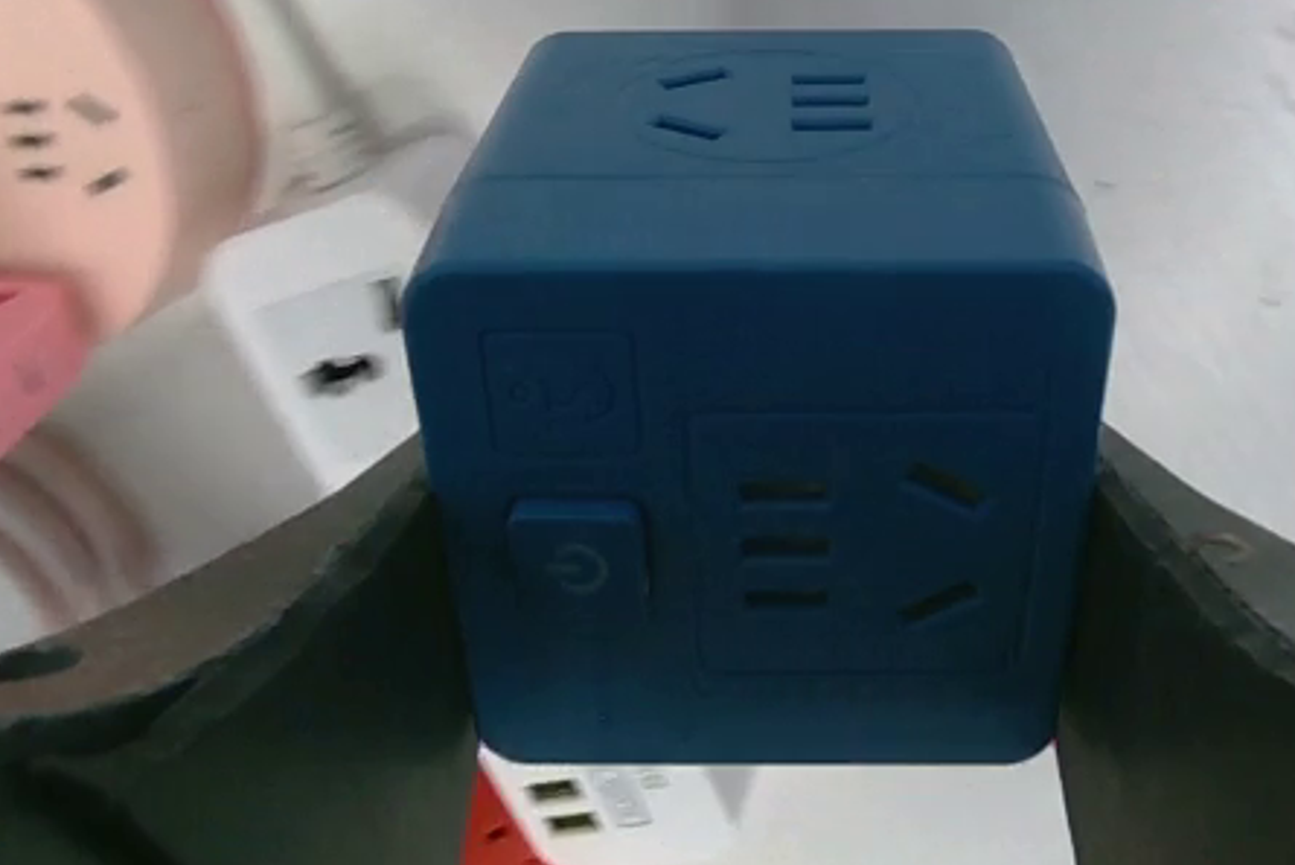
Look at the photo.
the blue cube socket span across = 0.056 metres
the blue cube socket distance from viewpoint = 0.098 metres
